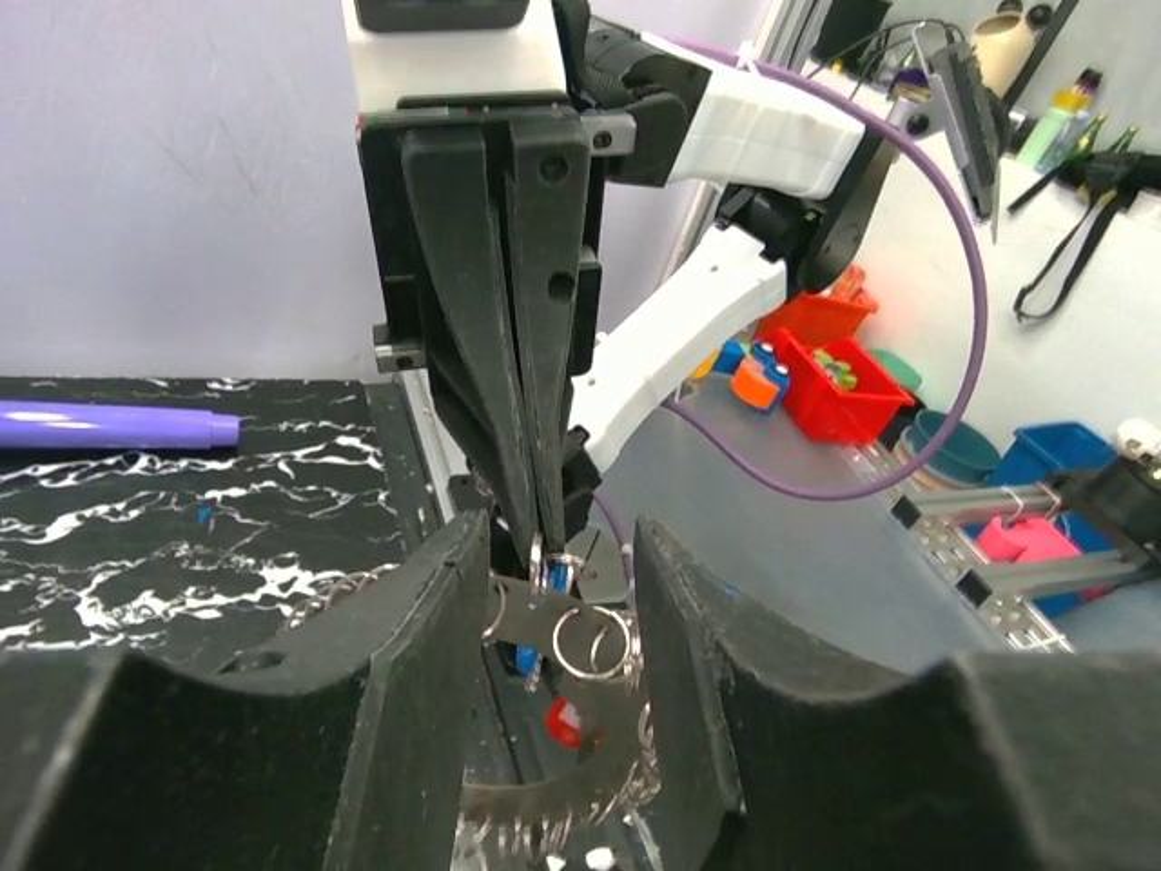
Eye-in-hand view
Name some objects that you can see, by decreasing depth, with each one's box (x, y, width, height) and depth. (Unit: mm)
clear bottle: [1018, 89, 72, 80], 2137 mm
clear bottle: [1036, 111, 56, 63], 2110 mm
black strap: [1014, 192, 120, 131], 1965 mm
teal bowl: [907, 410, 94, 76], 1961 mm
blue plastic bin: [987, 421, 129, 196], 1774 mm
orange cup: [731, 357, 49, 53], 856 mm
red plastic bin: [769, 330, 145, 115], 842 mm
pink object: [978, 517, 103, 47], 826 mm
purple marker: [0, 401, 239, 49], 514 mm

